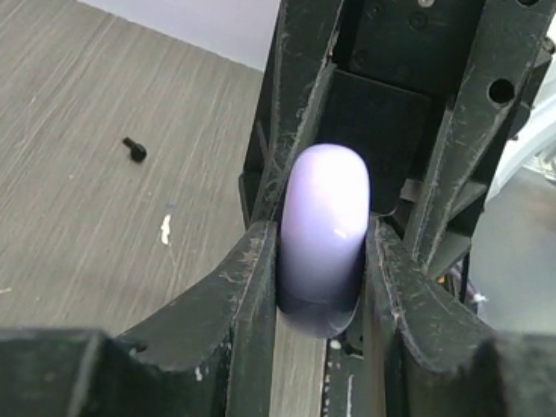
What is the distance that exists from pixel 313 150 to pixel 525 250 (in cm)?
57.7

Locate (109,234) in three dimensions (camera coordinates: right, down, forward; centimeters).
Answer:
(-13.4, 2.1, 48.7)

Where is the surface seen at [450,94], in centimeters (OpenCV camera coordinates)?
(6.0, -3.9, 19.9)

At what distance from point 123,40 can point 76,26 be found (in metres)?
0.05

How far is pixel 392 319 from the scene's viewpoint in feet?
0.29

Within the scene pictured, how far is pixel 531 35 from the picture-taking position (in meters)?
0.17

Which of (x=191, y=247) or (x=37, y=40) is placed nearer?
(x=191, y=247)

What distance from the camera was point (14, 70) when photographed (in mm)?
573

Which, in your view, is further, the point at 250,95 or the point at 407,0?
the point at 250,95

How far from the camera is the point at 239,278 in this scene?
0.345ft

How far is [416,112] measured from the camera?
0.671ft

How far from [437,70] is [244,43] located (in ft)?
1.87

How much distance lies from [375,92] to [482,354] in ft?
0.58

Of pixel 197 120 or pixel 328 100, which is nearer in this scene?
pixel 328 100

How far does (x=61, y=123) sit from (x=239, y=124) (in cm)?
17.8

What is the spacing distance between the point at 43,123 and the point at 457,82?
0.44m

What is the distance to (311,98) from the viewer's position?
17.9 cm

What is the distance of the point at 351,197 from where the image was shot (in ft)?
0.45

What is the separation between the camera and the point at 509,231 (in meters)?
0.66

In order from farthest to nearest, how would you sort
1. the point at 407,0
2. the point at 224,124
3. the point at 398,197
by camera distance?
the point at 224,124 → the point at 398,197 → the point at 407,0

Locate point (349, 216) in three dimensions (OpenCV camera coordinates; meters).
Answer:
(0.016, 0.002, 0.134)

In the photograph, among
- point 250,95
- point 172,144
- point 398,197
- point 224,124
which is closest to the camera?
point 398,197

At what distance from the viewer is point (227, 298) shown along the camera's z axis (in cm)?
9.5
